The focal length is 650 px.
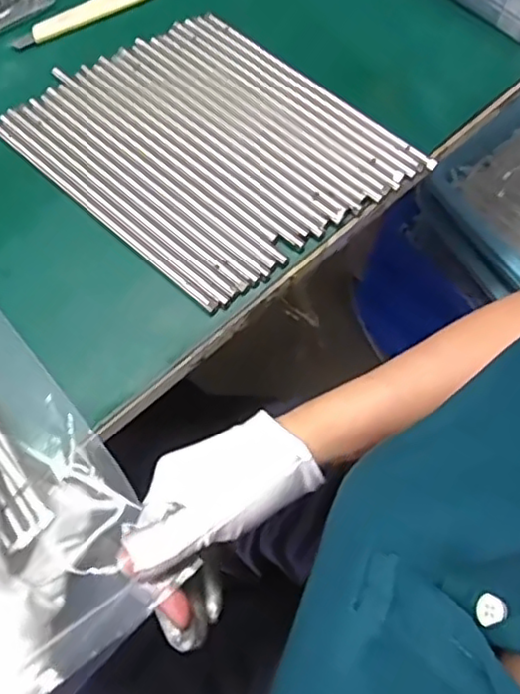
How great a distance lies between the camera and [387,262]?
1.007 m

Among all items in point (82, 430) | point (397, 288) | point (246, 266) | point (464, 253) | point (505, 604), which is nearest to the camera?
point (505, 604)

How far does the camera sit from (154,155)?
0.450 meters

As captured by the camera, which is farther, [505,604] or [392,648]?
[392,648]

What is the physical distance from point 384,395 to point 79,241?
22.1cm

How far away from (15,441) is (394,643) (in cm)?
22.8

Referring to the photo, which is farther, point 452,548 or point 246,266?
point 246,266

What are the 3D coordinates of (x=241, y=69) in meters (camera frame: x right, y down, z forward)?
(-0.014, -0.210, 0.473)

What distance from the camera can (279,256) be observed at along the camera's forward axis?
423 mm

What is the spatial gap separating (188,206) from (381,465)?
0.744ft

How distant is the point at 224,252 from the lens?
0.424 metres

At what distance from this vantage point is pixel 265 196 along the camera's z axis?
441 millimetres

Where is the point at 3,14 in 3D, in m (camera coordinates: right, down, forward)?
(-0.199, -0.258, 0.482)

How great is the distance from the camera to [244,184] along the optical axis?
17.47 inches

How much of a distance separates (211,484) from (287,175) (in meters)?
0.217

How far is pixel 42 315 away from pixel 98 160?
12.0 centimetres

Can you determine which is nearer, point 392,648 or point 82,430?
point 392,648

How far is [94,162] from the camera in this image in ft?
1.464

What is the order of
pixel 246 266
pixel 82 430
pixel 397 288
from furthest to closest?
pixel 397 288 → pixel 246 266 → pixel 82 430

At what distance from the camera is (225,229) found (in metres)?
0.432

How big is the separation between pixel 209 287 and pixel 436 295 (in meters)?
0.669

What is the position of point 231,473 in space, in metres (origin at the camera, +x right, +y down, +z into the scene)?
(-0.016, 0.067, 0.360)

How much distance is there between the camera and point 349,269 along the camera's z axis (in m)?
1.198
